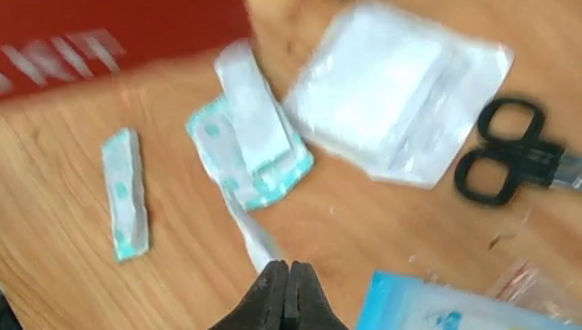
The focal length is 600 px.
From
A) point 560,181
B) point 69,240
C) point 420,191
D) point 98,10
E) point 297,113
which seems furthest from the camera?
point 69,240

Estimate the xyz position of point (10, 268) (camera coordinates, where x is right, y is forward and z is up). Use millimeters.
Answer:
(-195, 417, -73)

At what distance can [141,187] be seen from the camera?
389 millimetres

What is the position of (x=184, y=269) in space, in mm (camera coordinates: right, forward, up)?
(-64, 359, -64)

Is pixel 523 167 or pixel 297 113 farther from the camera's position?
pixel 297 113

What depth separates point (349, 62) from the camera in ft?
1.134

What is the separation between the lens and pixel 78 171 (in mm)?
423

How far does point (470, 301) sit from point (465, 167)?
0.073 m

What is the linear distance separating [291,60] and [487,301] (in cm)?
19.5

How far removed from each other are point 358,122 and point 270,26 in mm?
109

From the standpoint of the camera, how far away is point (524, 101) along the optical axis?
0.308m

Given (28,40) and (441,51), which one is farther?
(441,51)

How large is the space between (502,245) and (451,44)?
116mm

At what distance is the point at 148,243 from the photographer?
1.234 feet

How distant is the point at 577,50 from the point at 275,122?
0.558 ft

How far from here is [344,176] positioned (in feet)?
1.111

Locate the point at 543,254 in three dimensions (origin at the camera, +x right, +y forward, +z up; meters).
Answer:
(0.123, 0.281, -0.044)

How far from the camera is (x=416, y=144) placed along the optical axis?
32.3 cm

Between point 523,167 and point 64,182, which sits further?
point 64,182

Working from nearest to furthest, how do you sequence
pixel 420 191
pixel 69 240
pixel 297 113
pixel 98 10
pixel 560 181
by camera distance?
pixel 98 10, pixel 560 181, pixel 420 191, pixel 297 113, pixel 69 240

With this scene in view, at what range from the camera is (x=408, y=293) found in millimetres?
291

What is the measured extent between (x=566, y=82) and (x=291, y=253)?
173mm

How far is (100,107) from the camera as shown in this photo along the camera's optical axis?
0.437m
